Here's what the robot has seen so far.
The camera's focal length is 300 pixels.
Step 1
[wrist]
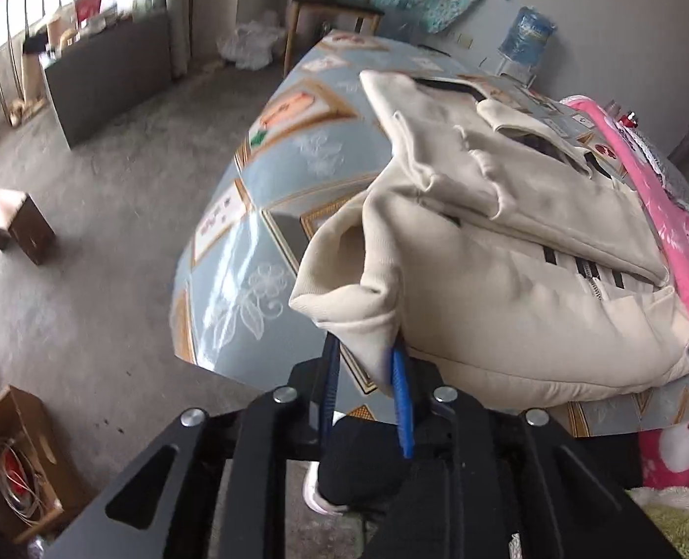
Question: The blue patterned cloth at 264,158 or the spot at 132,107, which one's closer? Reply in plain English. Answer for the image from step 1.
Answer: In the depth comparison of the spot at 132,107 and the blue patterned cloth at 264,158, the closer one is the blue patterned cloth at 264,158.

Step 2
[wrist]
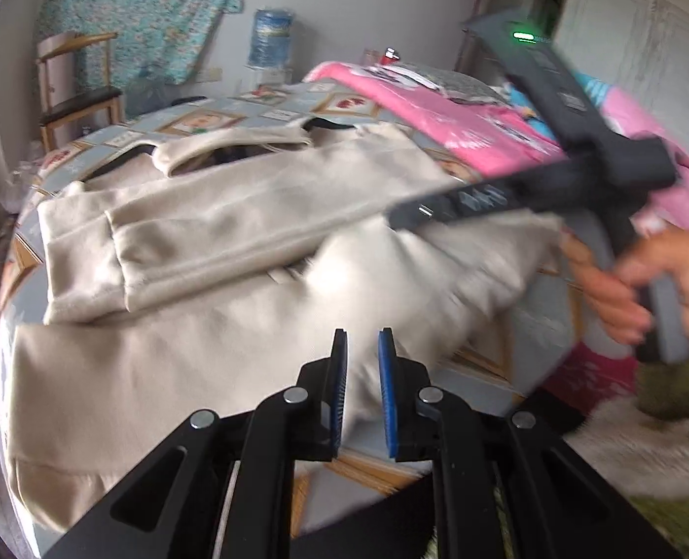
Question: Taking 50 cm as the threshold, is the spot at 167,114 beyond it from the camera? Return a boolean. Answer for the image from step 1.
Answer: true

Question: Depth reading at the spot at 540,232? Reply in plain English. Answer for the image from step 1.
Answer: In camera coordinates, the spot at 540,232 has a depth of 21.5 cm.

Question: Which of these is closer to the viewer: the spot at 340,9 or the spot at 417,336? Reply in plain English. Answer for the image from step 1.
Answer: Of the spot at 340,9 and the spot at 417,336, the shallower in depth is the spot at 417,336.

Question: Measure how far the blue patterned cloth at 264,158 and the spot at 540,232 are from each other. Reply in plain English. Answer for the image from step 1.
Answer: Taking depth into account, the blue patterned cloth at 264,158 and the spot at 540,232 are 25.2 cm apart.

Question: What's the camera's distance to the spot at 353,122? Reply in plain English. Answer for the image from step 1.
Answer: The camera sees the spot at 353,122 at a depth of 27.2 cm.

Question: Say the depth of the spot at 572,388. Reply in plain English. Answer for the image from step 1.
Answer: The z-distance from the camera to the spot at 572,388 is 15.7 cm.

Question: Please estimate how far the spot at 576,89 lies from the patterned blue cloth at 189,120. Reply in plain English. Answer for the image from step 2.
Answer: Straight-line distance, the spot at 576,89 to the patterned blue cloth at 189,120: 56.5 cm.

